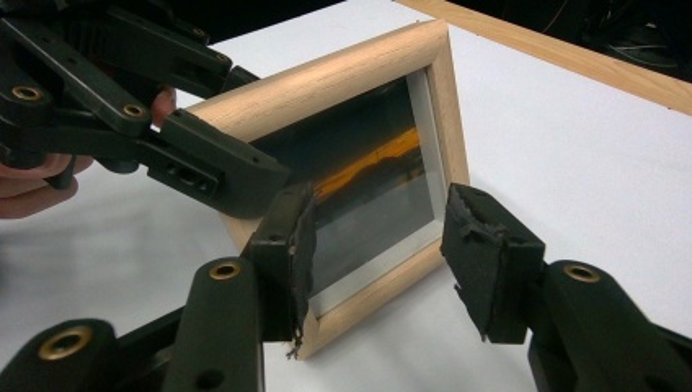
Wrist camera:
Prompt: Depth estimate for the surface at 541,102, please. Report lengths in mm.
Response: Depth: 306mm.

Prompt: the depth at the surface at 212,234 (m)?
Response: 0.234m or so.

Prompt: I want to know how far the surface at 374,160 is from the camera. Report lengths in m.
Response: That's 0.164m.

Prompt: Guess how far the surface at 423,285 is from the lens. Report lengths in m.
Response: I'd estimate 0.199m.

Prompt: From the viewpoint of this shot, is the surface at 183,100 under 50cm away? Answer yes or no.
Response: Yes

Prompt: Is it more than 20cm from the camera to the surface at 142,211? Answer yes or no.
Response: Yes

